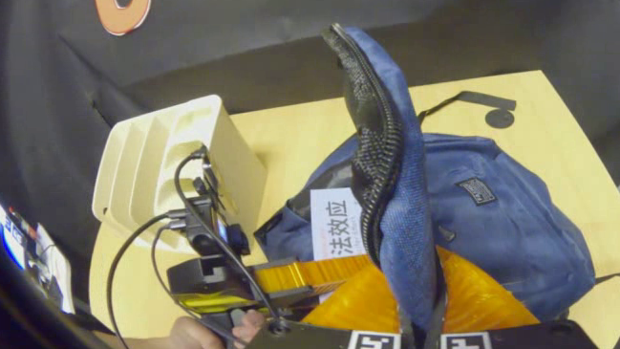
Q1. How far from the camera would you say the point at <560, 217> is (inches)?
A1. From the lens, the point at <560, 217> is about 11.6 in away.

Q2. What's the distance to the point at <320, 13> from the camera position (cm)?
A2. From the viewpoint of this photo, the point at <320, 13> is 55.2 cm away.

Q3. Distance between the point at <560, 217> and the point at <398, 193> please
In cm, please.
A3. Measured in 3D, the distance from the point at <560, 217> to the point at <398, 193> is 34.6 cm.

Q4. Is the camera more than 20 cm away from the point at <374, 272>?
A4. No.

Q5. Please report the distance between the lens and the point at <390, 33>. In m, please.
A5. From the viewpoint of this photo, the point at <390, 33> is 0.550 m away.

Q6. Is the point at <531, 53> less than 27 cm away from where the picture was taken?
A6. No.

